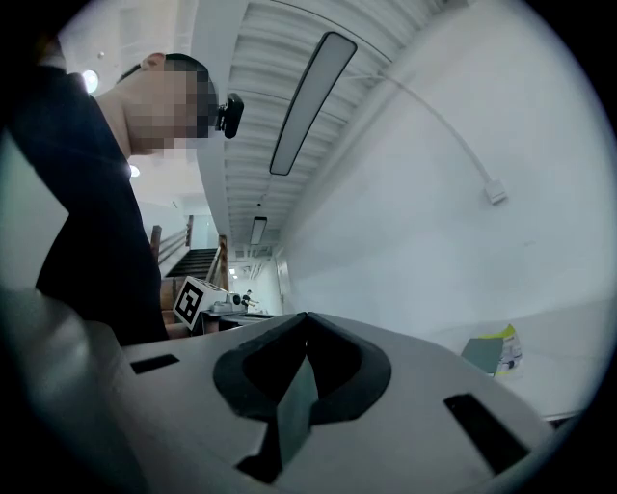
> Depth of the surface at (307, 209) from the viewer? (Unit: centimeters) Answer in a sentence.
The camera is separated from the surface at (307, 209) by 205.6 cm.
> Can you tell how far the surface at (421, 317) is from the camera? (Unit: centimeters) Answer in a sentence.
The z-distance from the camera to the surface at (421, 317) is 69.8 cm.
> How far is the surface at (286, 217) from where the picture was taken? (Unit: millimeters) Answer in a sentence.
The surface at (286, 217) is at a depth of 2838 mm.
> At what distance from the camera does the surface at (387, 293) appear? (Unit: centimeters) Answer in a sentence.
In camera coordinates, the surface at (387, 293) has a depth of 93.9 cm.
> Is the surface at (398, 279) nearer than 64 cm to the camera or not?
no
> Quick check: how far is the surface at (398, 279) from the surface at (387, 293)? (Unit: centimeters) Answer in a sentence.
A string stretched from the surface at (398, 279) to the surface at (387, 293) would measure 14.9 cm.
